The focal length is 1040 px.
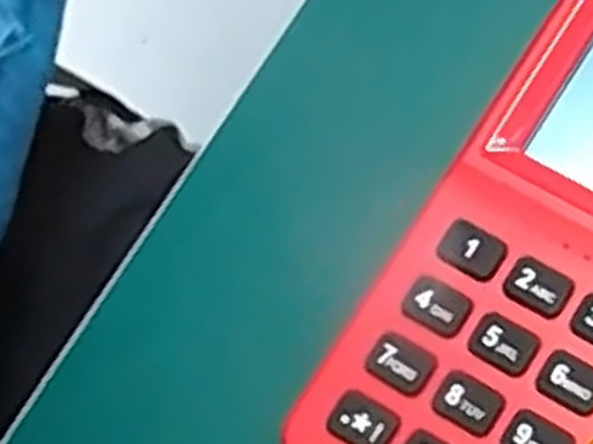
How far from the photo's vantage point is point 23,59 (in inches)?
11.04

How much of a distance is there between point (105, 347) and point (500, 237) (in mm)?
96

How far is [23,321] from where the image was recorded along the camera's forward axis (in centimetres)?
36.5

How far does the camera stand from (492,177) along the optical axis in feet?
0.63

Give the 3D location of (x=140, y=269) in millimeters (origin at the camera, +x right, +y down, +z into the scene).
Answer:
(-33, 11, 245)

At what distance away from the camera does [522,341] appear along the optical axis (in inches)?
7.17

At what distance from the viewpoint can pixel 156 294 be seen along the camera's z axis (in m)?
0.24

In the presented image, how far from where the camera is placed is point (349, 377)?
0.19 metres

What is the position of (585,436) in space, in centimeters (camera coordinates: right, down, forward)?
(4.9, 3.7, 17.4)

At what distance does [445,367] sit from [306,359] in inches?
2.25

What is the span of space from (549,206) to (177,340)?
9.3cm

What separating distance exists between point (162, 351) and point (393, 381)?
71 millimetres

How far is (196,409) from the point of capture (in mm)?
233

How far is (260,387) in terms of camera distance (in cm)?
23.3

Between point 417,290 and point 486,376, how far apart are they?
0.02m

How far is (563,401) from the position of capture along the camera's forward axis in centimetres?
17.7

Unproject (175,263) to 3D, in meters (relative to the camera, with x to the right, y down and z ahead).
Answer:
(-0.026, 0.010, 0.245)
